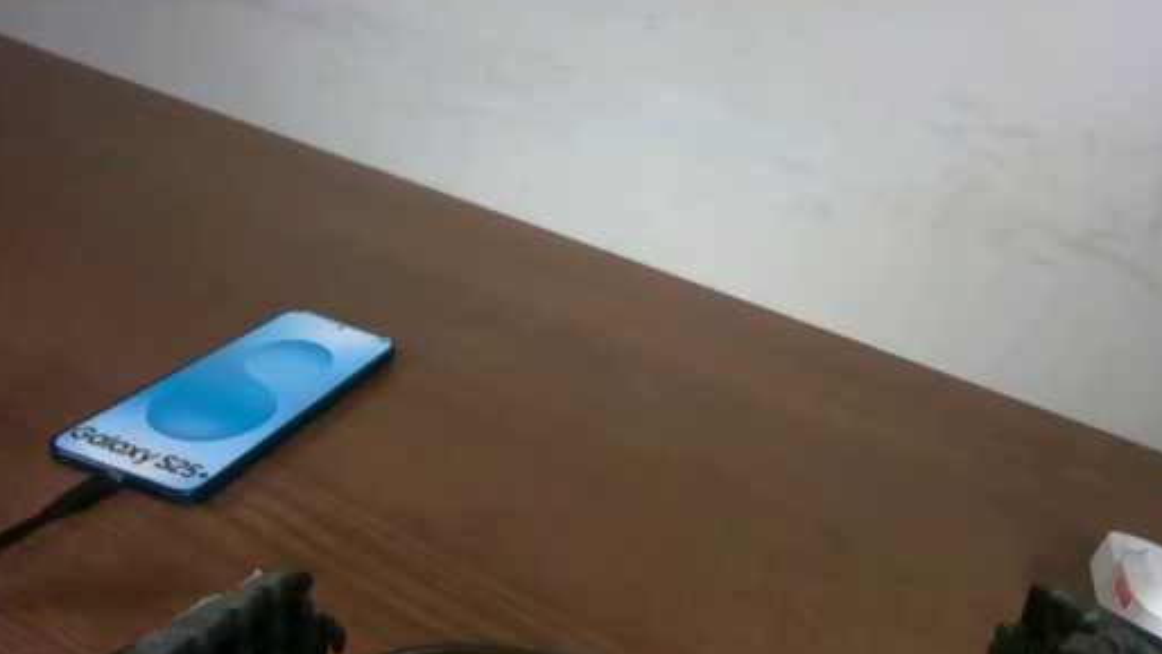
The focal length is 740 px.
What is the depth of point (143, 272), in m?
0.467
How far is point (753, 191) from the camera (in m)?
0.610
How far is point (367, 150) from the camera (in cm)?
72.2
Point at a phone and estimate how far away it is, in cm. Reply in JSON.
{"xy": [184, 435], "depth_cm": 33.8}
